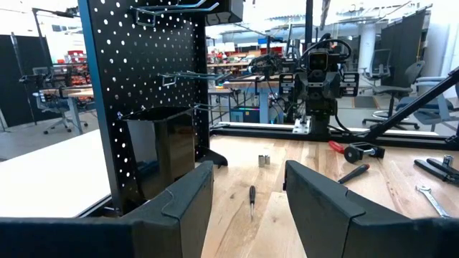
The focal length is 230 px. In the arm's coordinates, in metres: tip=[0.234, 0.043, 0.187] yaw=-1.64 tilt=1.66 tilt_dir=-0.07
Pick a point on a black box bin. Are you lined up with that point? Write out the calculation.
Black box bin: pixel (161, 146)
Going straight down, the gripper lands: below the image
Error right in the image ≈ -0.109 m
Error up in the image ≈ 0.199 m
Image right, in the arm's axes = (cos(yaw), sin(yaw)) = (cos(-1.64), sin(-1.64)) = (-0.069, -0.998)
Image up, in the arm's axes = (-sin(yaw), cos(yaw)) = (0.998, -0.069)
Move = error right × image right + error up × image up = -0.109 × (-0.069, -0.998) + 0.199 × (0.998, -0.069) = (0.206, 0.095) m
Target = tip + move = (0.234, 0.043) + (0.206, 0.095) = (0.440, 0.138) m
Distance to move = √(0.206² + 0.095²) = 0.227 m
Lined up (within 0.02 m)? 0.227 ≥ 0.02, so no
